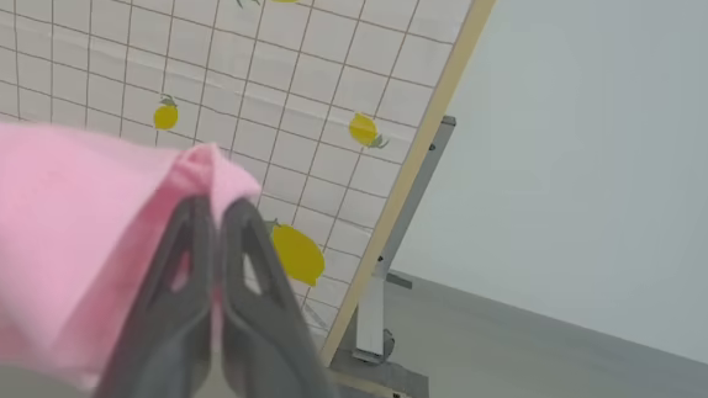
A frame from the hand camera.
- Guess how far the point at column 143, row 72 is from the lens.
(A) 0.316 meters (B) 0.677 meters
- (B) 0.677 meters
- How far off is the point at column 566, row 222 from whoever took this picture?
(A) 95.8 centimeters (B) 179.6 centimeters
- (A) 95.8 centimeters
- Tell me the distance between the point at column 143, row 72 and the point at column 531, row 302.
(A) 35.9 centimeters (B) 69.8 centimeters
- (B) 69.8 centimeters
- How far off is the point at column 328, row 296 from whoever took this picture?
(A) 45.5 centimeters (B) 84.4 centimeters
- (B) 84.4 centimeters
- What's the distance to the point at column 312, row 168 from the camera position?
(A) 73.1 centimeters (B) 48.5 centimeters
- (A) 73.1 centimeters
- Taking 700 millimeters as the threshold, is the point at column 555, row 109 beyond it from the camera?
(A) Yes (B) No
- (A) Yes
